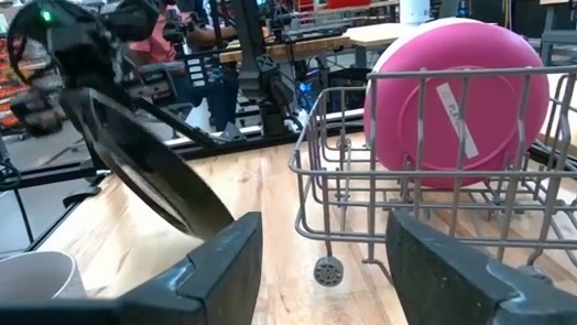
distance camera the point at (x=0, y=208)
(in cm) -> The point at (x=0, y=208) sits 310.6cm from the camera.
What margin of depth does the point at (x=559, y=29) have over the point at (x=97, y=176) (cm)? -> Along the optical axis, the point at (x=559, y=29) lies beyond the point at (x=97, y=176) by 256.2cm.
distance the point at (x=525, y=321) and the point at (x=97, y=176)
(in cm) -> Straight-line distance, the point at (x=525, y=321) to the point at (x=97, y=176): 83.9cm.
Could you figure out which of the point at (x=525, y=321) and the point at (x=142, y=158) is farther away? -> Of the point at (x=525, y=321) and the point at (x=142, y=158), the more distant from the viewpoint is the point at (x=142, y=158).
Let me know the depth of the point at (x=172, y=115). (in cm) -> In camera coordinates, the point at (x=172, y=115) has a depth of 74.7cm.
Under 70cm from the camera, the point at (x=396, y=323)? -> Yes.
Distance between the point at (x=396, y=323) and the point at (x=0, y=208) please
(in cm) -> As the crow flies, the point at (x=396, y=323) to the point at (x=0, y=208) is 385.0cm.
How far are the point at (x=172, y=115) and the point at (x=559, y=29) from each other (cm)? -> The straight-line distance between the point at (x=172, y=115) and the point at (x=559, y=29) is 394.8cm.
